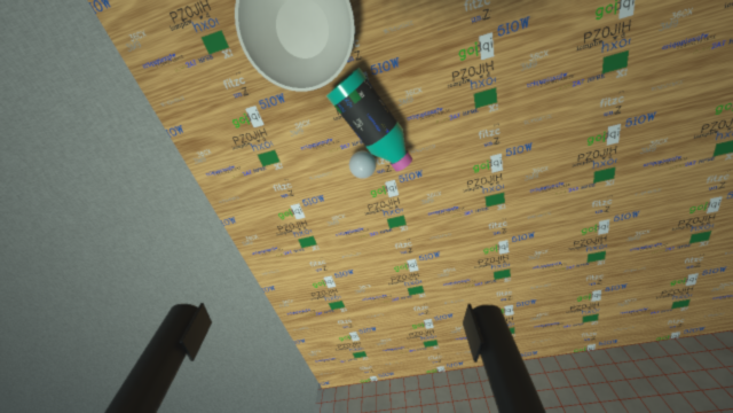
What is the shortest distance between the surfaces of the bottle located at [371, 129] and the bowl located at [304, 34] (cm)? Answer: 0.9
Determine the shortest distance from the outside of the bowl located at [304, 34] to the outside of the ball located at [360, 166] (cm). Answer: 10.3
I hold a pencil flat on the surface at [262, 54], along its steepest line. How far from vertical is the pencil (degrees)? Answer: 37
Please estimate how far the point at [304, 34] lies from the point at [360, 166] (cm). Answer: 17.8
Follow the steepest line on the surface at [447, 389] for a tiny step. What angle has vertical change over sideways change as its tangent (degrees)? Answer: 90
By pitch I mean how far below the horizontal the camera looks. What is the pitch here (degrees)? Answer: 61
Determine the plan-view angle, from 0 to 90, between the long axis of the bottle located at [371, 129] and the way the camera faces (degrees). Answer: 40
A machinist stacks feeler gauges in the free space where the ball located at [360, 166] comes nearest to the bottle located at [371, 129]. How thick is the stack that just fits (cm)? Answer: 0.5
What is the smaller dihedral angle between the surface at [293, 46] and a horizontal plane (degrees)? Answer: 1
